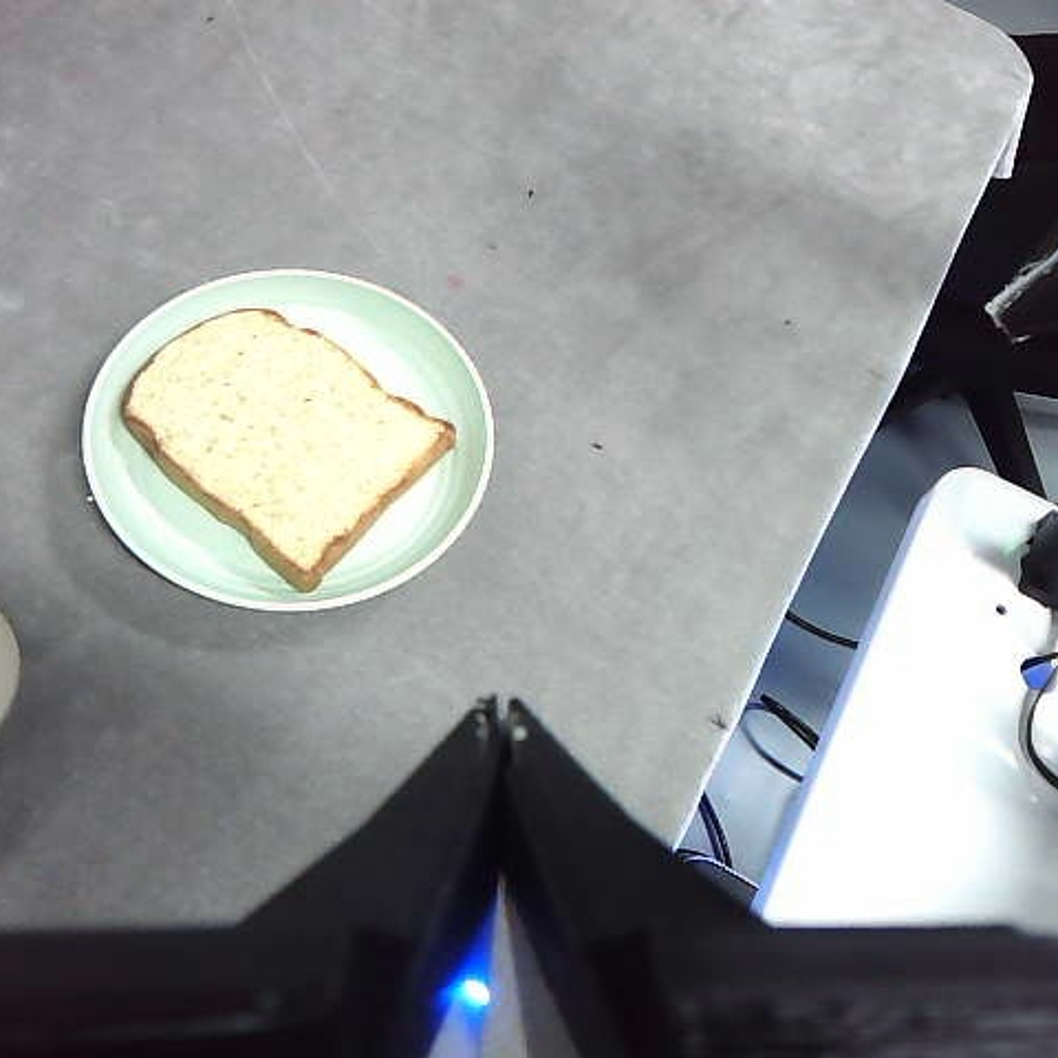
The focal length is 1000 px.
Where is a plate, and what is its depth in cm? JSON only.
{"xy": [386, 331], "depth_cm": 54.9}
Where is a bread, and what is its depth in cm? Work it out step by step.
Position in the image: (258, 417)
Opposite edges: (207, 507), (345, 352)
Size in pixels = sqrt((345 - 207)^2 + (507 - 352)^2) = 208 px
True size ≈ 11.1 cm
Distance from the camera = focal length * true size / size in pixels = 1000 * 11.1 / 208 = 53.4 cm
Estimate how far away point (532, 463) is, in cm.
53.5
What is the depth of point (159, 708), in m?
0.452
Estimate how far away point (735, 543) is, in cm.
52.8
